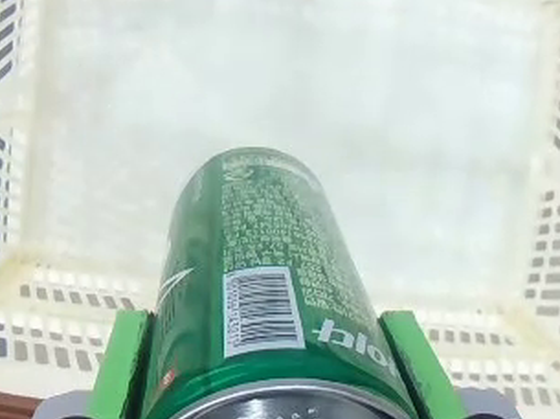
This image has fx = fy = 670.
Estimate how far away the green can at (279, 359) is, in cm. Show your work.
Actual size ≈ 4.4 cm
Opposite edges: (149, 359), (393, 359)
Apparent size = 393 − 149 = 244 px
Depth = focal length × actual size ÷ apparent size = 670 × 4.4 ÷ 244 = 12.1 cm
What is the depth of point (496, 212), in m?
0.46
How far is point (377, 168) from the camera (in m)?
0.46
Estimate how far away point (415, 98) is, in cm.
44.9
